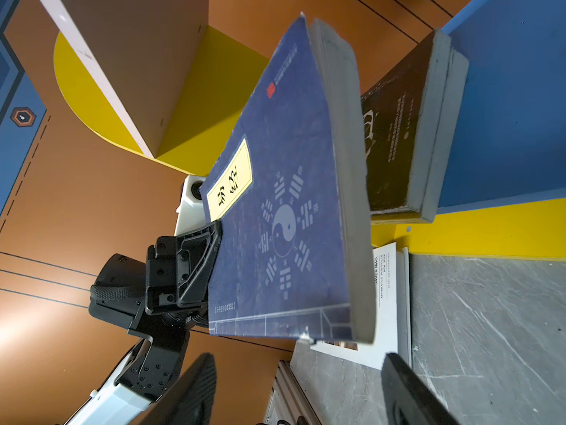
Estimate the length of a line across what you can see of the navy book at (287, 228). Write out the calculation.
True size: about 13.3 cm
Edge pixels: (279, 43), (293, 337)
Apparent size = sqrt((293 - 279)^2 + (337 - 43)^2) = 294 px
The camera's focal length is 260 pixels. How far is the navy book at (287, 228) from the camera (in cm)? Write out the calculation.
Distance from the camera = focal length * true size / apparent size = 260 * 13.3 / 294 = 11.8 cm
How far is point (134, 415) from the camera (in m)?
0.320
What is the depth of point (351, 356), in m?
0.433
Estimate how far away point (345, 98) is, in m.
0.111
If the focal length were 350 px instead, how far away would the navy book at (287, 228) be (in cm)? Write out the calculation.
Distance from the camera = focal length * true size / apparent size = 350 * 13.3 / 294 = 15.8 cm
